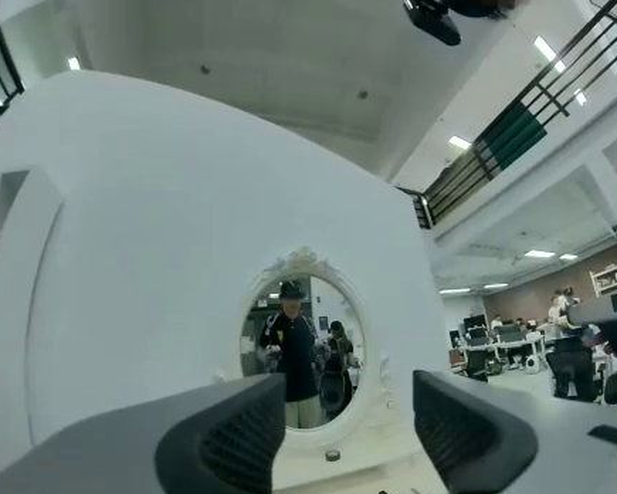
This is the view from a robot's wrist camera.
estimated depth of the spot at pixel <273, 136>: 120 centimeters
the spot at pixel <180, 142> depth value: 105 centimeters
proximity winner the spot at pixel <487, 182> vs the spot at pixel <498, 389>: the spot at pixel <498, 389>
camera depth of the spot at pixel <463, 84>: 241 centimeters
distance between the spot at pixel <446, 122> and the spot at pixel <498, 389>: 445 centimeters
